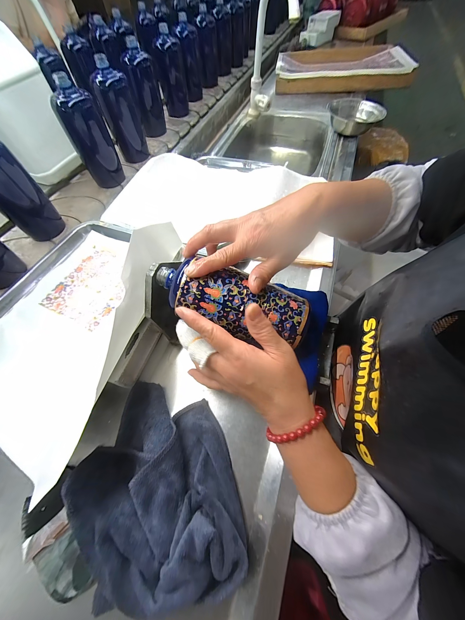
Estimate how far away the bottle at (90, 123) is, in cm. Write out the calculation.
Edges: (55, 72), (115, 187)
True size ≈ 29.6 cm
Size in pixels = √((115 - 55)² + (187 - 72)²) = 130 px
Focal length ≈ 210 px
Depth = focal length · true size / size in pixels = 210 · 29.6 / 130 = 47.8 cm
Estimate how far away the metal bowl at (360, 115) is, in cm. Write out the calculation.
Edges: (329, 112), (387, 112)
True size ≈ 17.7 cm
Size in pixels = 387 - 329 = 58 px
Depth = focal length · true size / size in pixels = 210 · 17.7 / 58 = 64.1 cm
